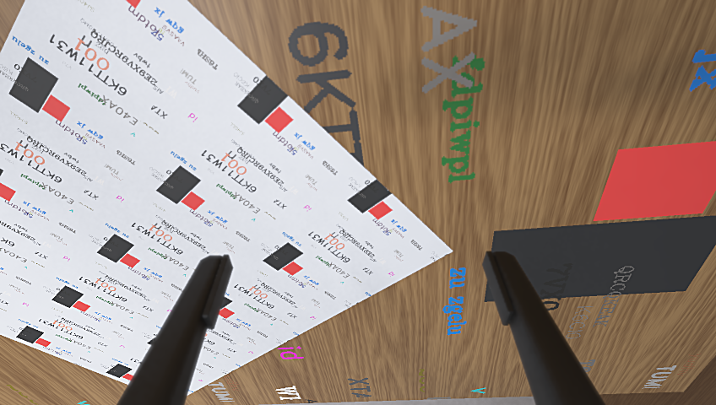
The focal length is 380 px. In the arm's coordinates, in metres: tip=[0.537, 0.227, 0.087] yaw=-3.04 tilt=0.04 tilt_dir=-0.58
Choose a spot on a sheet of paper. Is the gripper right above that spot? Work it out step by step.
Sheet of paper: pixel (170, 186)
Where the gripper would land: (361, 132)
Gap right in the picture ≈ -0.095 m
Gap up in the picture ≈ -0.031 m
Picture right, in the arm's axes = (cos(yaw), sin(yaw)) = (cos(-3.04), sin(-3.04)) = (-0.995, -0.101)
Picture up, in the arm's axes = (-sin(yaw), cos(yaw)) = (0.101, -0.995)
Move = gap right × picture right + gap up × picture up = -0.095 × (-0.995, -0.101) + (-0.031) × (0.101, -0.995) = (0.091, 0.040) m
Goal = tip + move = (0.537, 0.227) + (0.091, 0.040) = (0.628, 0.267) m
Length of the move = √(0.091² + 0.040²) = 0.099 m
Lined up (within 0.02 m)? 0.099 ≥ 0.02, so no
